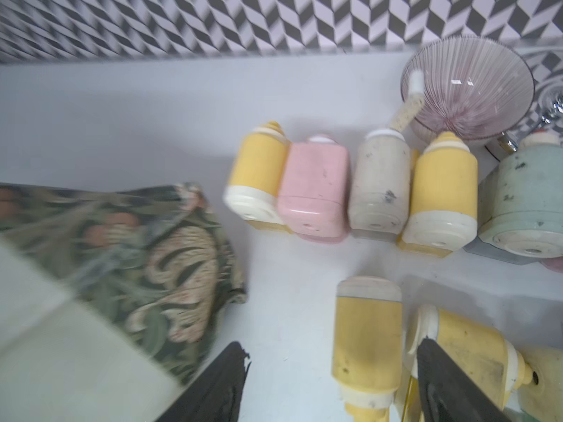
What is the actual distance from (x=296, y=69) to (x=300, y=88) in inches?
1.48

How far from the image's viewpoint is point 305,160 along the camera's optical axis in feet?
0.65

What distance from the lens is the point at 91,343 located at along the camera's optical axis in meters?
0.14

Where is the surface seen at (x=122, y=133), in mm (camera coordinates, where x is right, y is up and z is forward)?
(-238, 110, 388)

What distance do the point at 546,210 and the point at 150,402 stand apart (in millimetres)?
284

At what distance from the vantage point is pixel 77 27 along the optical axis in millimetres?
456

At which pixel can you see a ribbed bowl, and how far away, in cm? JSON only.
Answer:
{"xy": [475, 80], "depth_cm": 24.1}

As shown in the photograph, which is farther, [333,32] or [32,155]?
[32,155]

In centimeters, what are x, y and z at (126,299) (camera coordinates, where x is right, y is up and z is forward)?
(-9.1, -4.9, 15.1)

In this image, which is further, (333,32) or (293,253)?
(333,32)

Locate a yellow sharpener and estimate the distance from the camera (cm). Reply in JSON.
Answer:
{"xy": [366, 329], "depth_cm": 15.2}

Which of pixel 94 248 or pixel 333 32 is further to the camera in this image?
pixel 333 32

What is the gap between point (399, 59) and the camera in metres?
0.32

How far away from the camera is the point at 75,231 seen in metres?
0.14

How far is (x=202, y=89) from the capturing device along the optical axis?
38.2 cm

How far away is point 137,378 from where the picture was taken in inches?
6.01

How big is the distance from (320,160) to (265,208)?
5.9 cm

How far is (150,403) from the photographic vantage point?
0.519ft
